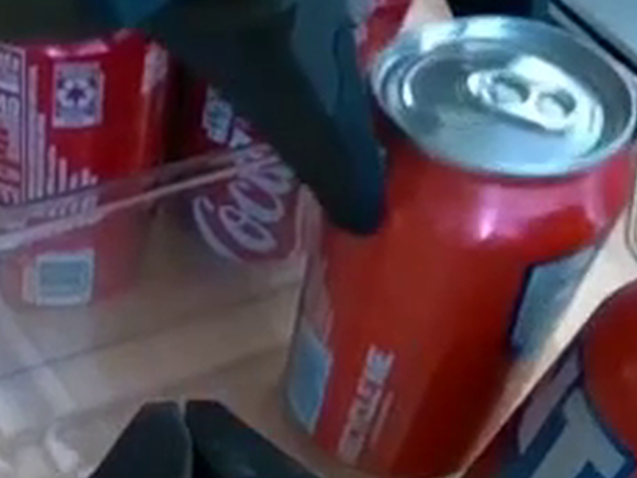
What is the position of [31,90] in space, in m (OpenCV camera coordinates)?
(-0.071, -0.037, 0.219)

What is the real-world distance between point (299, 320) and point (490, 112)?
82 millimetres

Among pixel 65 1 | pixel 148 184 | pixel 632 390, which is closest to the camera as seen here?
pixel 65 1

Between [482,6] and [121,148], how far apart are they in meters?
0.097

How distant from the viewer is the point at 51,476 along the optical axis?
0.847 feet

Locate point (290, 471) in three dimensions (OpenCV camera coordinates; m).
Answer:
(-0.003, 0.022, 0.088)

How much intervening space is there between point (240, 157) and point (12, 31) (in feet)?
0.462

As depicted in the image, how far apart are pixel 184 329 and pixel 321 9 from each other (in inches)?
6.56

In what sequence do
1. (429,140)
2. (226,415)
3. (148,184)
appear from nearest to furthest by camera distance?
(226,415), (429,140), (148,184)

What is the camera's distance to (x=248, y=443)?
0.312 feet

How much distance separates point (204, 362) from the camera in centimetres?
30.0

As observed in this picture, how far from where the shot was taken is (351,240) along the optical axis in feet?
0.729

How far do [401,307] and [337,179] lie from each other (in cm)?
4.1

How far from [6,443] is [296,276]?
12.2 centimetres

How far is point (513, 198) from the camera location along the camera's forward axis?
20.0 centimetres

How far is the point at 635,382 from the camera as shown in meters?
0.181

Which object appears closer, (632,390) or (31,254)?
(632,390)

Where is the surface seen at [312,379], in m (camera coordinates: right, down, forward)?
(-0.002, 0.039, 0.259)

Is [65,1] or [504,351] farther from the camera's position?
[504,351]

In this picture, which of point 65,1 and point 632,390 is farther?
point 632,390

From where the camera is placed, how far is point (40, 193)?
0.245m

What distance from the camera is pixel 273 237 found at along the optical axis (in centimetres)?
31.6

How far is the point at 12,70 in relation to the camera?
21.6 centimetres
